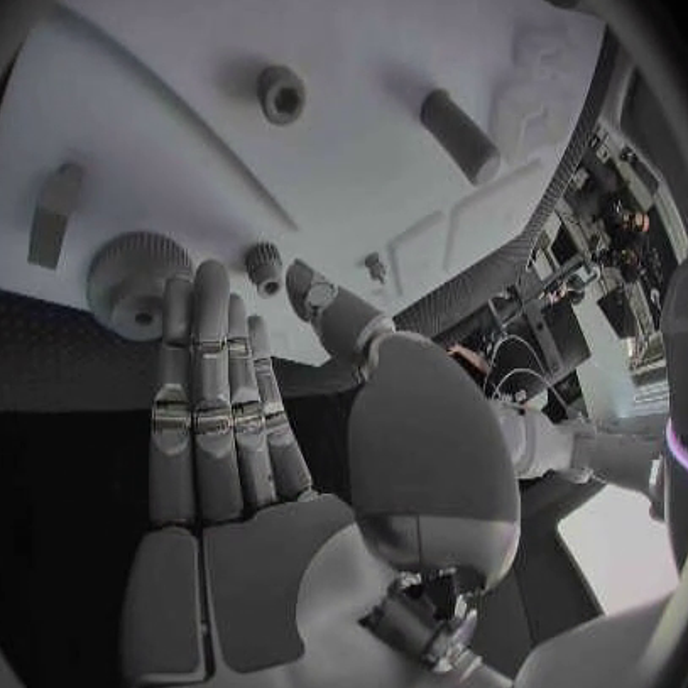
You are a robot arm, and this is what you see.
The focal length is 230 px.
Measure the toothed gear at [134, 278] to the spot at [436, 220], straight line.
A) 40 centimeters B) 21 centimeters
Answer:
B
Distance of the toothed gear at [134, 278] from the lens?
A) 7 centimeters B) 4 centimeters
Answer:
A
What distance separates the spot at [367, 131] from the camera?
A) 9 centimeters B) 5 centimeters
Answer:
A
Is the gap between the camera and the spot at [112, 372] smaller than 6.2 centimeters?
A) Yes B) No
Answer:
B
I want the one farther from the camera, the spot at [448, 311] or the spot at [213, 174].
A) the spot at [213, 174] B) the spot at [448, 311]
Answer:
B
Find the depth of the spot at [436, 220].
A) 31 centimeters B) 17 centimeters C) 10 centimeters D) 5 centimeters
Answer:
B
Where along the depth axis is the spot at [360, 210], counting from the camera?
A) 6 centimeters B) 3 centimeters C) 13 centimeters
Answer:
C
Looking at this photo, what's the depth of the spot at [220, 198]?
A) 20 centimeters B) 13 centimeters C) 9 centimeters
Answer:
C
